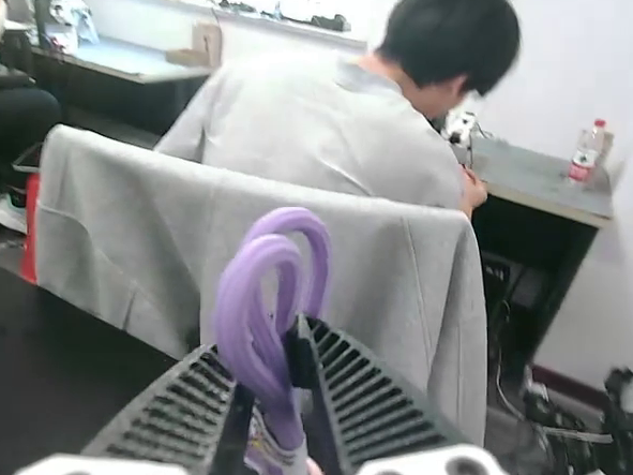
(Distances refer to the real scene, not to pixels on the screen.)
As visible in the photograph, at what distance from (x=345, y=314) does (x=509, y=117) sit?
1592 mm

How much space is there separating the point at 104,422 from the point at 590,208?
4.703ft

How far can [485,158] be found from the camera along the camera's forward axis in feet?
5.73

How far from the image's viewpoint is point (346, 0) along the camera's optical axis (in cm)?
239.4

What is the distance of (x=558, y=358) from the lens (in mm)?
1802

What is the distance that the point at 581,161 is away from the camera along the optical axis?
1699 mm

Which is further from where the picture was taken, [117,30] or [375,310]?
[117,30]

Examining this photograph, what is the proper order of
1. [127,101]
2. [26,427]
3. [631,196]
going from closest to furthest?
[26,427]
[631,196]
[127,101]

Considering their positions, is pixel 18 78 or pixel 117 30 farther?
pixel 117 30

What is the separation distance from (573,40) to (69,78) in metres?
2.32

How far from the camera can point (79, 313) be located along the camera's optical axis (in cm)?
63.9

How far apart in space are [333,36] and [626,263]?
5.543ft

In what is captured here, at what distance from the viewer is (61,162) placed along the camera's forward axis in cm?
53.3

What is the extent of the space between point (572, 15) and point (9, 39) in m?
2.15

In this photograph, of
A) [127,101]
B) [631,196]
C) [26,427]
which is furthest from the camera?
[127,101]

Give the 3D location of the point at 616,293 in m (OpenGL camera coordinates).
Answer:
(0.995, -0.185, -1.625)

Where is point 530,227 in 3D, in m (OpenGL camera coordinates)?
(0.759, 0.034, -1.730)

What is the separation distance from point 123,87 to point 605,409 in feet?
8.47

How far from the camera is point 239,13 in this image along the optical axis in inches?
104.52

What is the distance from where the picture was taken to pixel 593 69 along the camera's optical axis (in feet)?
5.57

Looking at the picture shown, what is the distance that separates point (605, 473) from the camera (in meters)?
1.26

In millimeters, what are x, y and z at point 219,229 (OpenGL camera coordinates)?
(-109, 8, -543)

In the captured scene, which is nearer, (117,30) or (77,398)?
(77,398)
